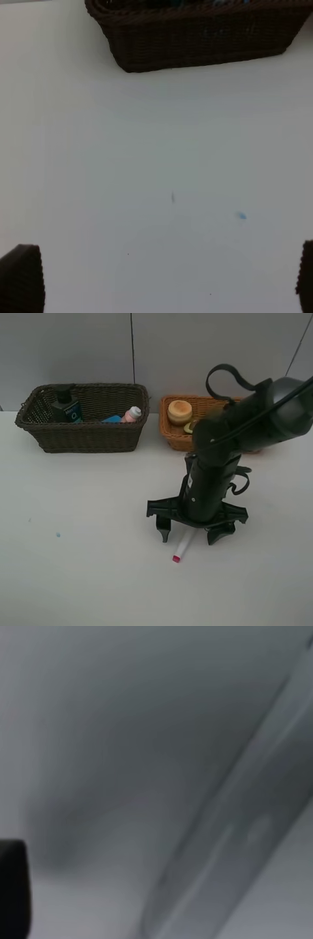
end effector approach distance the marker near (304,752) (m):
0.01
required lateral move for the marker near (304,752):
right
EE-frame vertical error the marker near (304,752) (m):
up: 0.02
